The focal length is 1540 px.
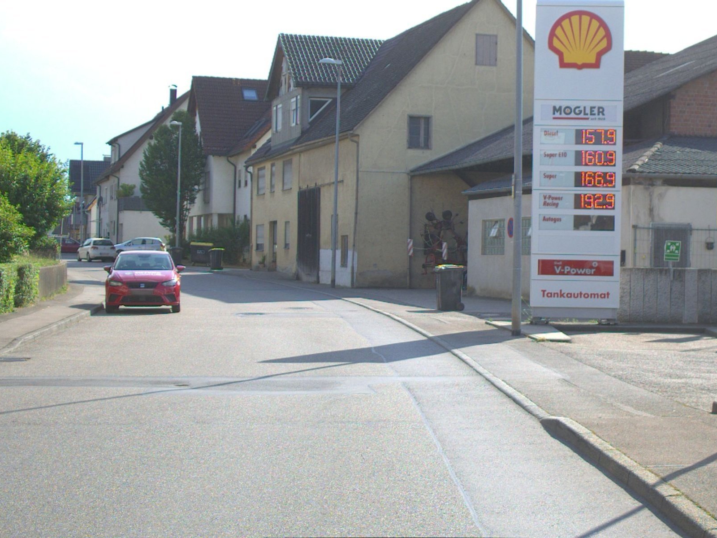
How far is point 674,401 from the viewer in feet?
49.6

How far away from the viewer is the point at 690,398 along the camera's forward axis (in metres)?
15.8

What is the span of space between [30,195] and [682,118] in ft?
64.1

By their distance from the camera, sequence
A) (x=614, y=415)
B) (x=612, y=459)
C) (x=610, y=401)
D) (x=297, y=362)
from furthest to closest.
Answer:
(x=297, y=362) > (x=610, y=401) > (x=614, y=415) > (x=612, y=459)

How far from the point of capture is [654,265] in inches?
1392

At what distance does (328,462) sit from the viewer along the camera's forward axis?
36.5ft

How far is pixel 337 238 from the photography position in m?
61.6

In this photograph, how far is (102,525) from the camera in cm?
852

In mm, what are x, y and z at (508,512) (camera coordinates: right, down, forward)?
(875, 1409, 8953)

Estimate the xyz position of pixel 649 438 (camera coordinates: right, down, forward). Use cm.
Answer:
(220, 127, 1160)

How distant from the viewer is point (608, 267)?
2904 centimetres

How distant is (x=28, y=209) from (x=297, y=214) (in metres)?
34.1

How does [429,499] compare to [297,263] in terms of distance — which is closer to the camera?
[429,499]

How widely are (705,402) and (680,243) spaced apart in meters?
14.7

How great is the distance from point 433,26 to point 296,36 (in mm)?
6870

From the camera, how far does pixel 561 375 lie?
1853 centimetres

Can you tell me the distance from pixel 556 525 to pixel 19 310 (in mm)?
24126

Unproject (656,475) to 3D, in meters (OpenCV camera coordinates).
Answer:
(1.89, 1.30, 9.72)

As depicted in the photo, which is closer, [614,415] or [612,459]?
[612,459]

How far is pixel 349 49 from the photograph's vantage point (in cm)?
6875

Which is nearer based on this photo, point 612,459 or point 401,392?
point 612,459

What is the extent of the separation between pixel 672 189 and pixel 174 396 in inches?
842

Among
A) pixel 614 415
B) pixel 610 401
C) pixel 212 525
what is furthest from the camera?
pixel 610 401
